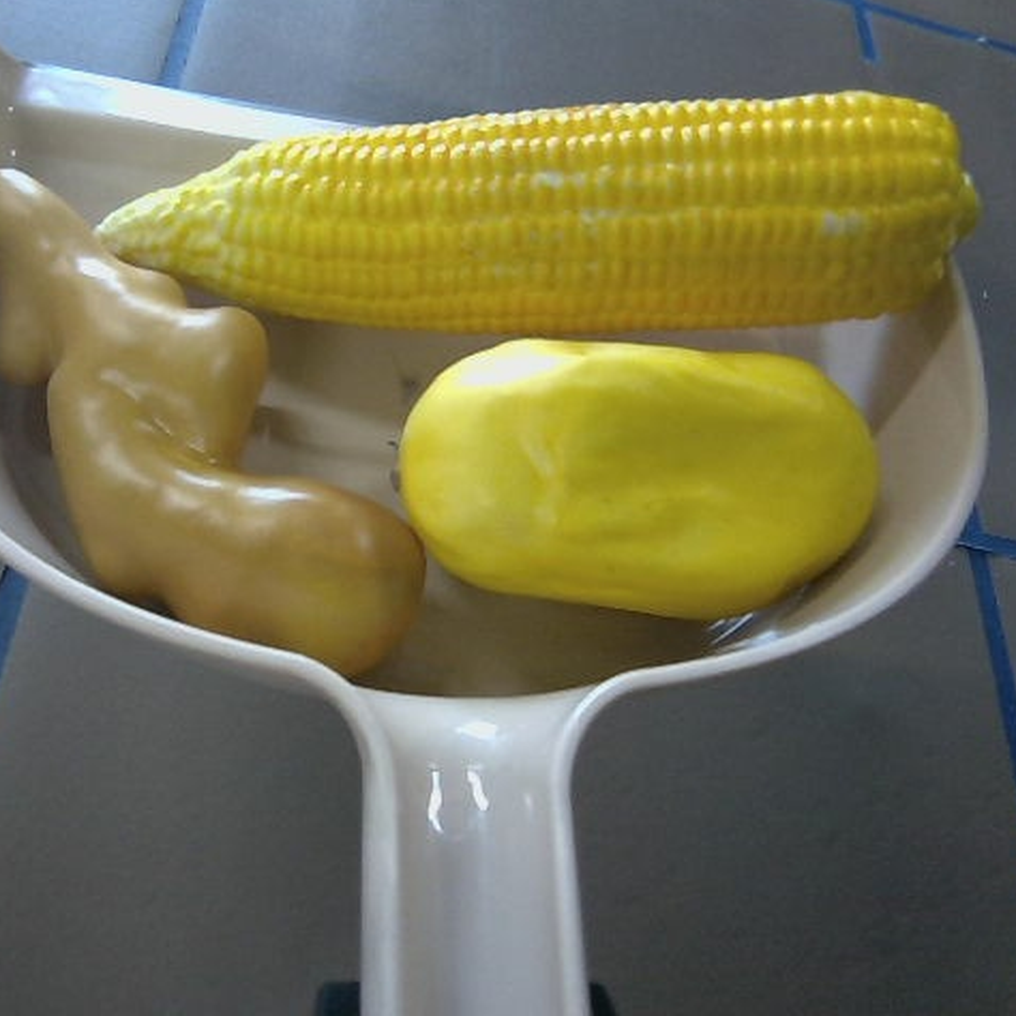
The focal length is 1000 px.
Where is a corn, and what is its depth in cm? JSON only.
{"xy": [813, 206], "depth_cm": 19.7}
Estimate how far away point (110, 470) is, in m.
0.187
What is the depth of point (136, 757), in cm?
32.2
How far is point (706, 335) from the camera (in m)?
0.233
